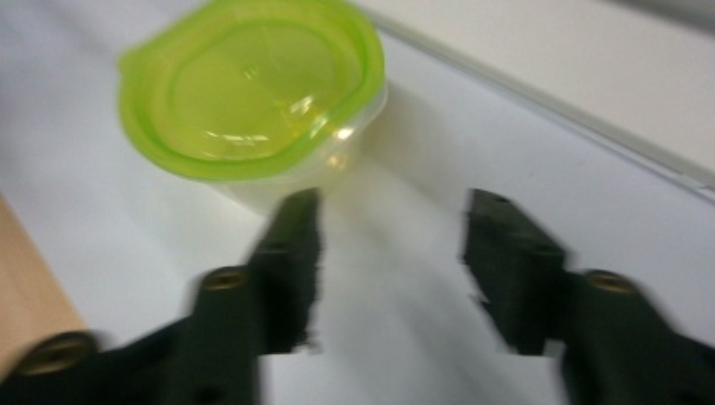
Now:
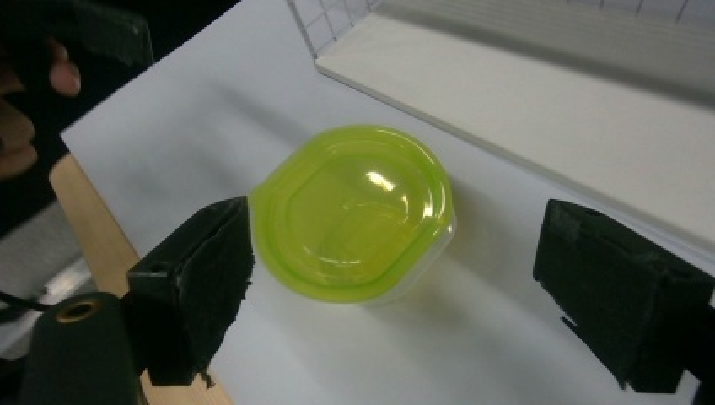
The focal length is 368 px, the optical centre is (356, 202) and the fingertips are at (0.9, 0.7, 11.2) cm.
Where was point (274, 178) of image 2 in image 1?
[158, 40]
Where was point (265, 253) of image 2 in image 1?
[131, 125]
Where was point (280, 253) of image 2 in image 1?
[154, 127]
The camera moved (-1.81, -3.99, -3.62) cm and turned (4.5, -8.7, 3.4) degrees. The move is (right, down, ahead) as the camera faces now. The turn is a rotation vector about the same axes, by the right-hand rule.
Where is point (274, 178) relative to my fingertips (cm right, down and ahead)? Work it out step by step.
Same point in image 1: (158, 40)
Lens distortion: small
With the camera's turn undone = (158, 40) rotated by (-4.5, 8.7, -3.4) degrees = (222, 92)
Shift in y = 92 - 178 = -86 px
Pixels from centre = 92 - 202 = -110 px
Depth = (focal length * move down - pixels from centre * move ahead) / shift = (368 * (-3.99) - (-110) * (-3.62)) / (-86) = (-1468.32 - 398.2) / (-86) = -1866.52 / (-86) = 21.7 cm
Right of the camera = (x - centre x) * depth / focal length = (274 - 356) * 21.7 / 368 = -4.8 cm
Down from the camera = (y - centre y) * depth / focal length = (178 - 202) * 21.7 / 368 = -1.4 cm
From the fingertips = (right, down, depth) - fingertips = (-4.8, -1.4, 21.7) - (0.9, 0.7, 11.2) = (-5.7, -2.1, 10.5) cm
Would closing now pinch that exact spot? no
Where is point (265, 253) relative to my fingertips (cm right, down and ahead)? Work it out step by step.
Same point in image 1: (131, 125)
Lens distortion: small
With the camera's turn undone = (131, 125) rotated by (-4.5, 8.7, -3.4) degrees = (201, 170)
Shift in y = 170 - 253 = -83 px
Pixels from centre = 170 - 202 = -32 px
Depth = (focal length * move down - pixels from centre * move ahead) / shift = (368 * (-3.99) - (-32) * (-3.62)) / (-83) = (-1468.32 - 115.84) / (-83) = -1584.16 / (-83) = 19.1 cm
Right of the camera = (x - centre x) * depth / focal length = (265 - 356) * 19.1 / 368 = -4.7 cm
Down from the camera = (y - centre y) * depth / focal length = (253 - 202) * 19.1 / 368 = 2.6 cm
From the fingertips = (right, down, depth) - fingertips = (-4.7, 2.6, 19.1) - (0.9, 0.7, 11.2) = (-5.6, 1.9, 7.9) cm
Would closing now pinch that exact spot? no
